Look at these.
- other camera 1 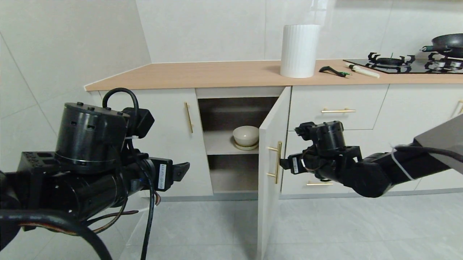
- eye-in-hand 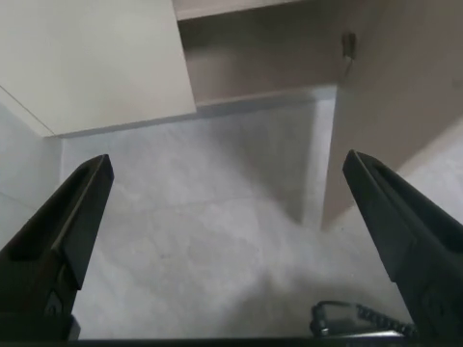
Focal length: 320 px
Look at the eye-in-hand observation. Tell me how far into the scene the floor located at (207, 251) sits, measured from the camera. Roughly 84.1 cm
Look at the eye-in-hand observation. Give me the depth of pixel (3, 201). Roughly 66.2 cm
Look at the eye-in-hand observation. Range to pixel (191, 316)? Roughly 77.8 cm
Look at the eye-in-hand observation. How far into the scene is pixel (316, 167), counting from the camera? Roughly 92.9 cm
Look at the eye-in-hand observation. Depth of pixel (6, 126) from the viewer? Roughly 70.5 cm
